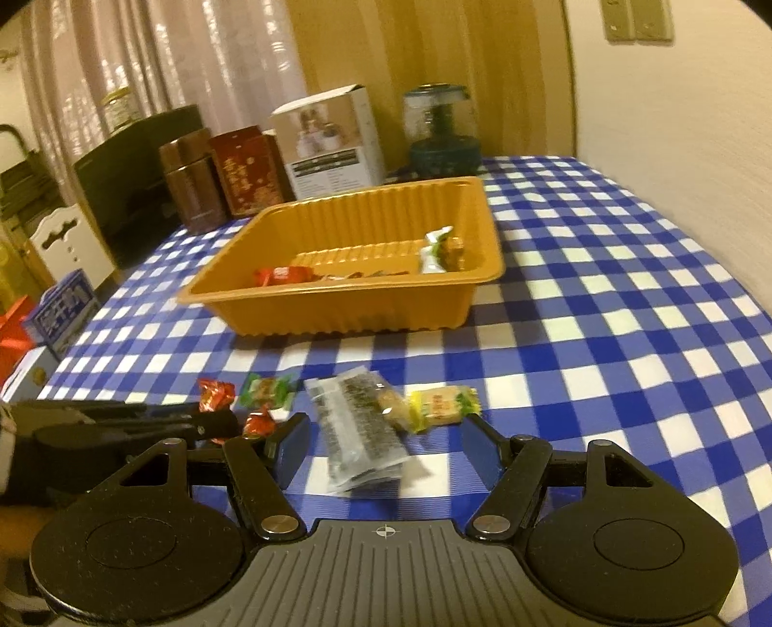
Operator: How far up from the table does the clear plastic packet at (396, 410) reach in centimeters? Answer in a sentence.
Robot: It's 2 cm tall.
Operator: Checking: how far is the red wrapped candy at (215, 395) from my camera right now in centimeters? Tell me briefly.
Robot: 23 cm or so.
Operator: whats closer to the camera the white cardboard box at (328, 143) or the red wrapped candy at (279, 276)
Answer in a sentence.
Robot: Pretty sure it's the red wrapped candy.
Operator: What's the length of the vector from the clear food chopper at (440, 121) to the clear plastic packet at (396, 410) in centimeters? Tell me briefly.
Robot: Estimated: 46 cm.
